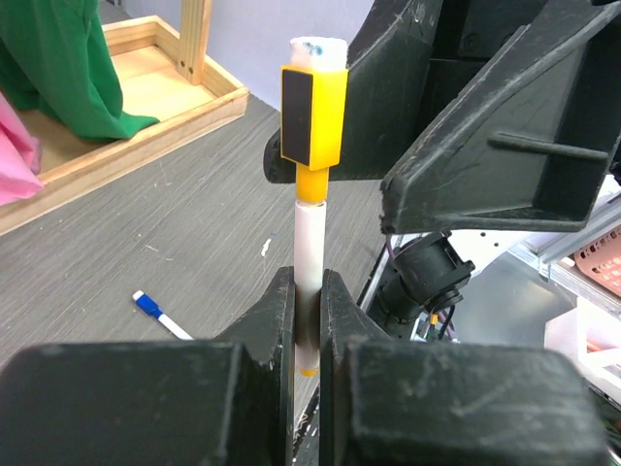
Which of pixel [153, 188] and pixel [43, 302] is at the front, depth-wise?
pixel [43, 302]
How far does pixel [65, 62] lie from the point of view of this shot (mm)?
353
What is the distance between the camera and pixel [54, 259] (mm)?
432
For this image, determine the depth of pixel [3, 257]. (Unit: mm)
415
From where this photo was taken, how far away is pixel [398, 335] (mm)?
524
